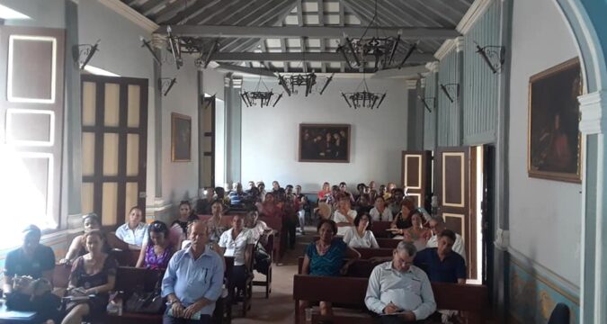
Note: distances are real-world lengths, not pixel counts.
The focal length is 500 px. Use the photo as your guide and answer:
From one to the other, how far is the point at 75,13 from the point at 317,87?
9712mm

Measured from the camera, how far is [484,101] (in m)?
7.66

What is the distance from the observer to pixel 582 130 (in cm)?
312

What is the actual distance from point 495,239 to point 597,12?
4006 millimetres

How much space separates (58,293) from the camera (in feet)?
14.9

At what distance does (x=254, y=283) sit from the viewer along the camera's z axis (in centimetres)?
686

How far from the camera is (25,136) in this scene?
17.5 ft

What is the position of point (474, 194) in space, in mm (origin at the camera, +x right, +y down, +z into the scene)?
(2907, 558, 8461)

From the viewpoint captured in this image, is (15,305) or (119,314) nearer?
(15,305)

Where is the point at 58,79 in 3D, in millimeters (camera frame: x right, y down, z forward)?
(-2536, -853, 5156)

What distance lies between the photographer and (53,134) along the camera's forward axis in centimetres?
531

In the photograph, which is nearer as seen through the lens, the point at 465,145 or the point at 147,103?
the point at 147,103

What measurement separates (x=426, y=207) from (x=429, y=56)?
3.59 m

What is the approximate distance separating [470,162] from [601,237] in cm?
549

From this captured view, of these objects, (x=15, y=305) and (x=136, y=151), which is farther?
(x=136, y=151)

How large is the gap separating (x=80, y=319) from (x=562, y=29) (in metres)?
4.95

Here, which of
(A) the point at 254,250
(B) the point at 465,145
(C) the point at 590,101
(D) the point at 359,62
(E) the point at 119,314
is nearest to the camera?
(C) the point at 590,101

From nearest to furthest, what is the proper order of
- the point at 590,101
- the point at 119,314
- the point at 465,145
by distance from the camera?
the point at 590,101 → the point at 119,314 → the point at 465,145

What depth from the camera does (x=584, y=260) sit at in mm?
3055

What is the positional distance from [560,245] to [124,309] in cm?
402

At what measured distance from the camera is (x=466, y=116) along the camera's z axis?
8.93 m

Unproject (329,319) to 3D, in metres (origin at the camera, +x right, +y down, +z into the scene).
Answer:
(0.24, 1.47, 4.66)

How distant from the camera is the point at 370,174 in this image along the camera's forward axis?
15.4 m
